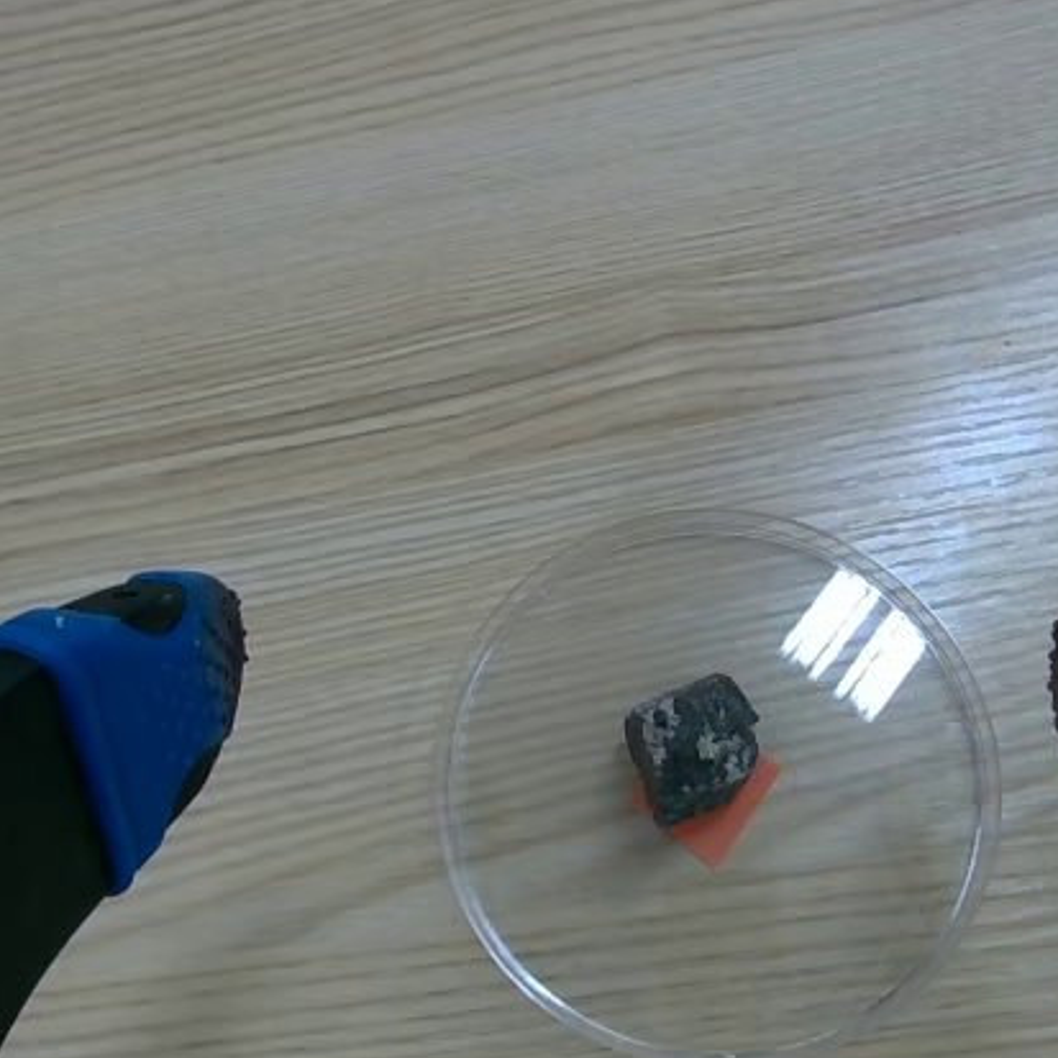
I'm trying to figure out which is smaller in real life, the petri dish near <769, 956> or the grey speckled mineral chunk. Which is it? grey speckled mineral chunk
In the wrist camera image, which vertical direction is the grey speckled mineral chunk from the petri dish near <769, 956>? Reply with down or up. up
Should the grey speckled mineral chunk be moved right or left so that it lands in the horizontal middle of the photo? left
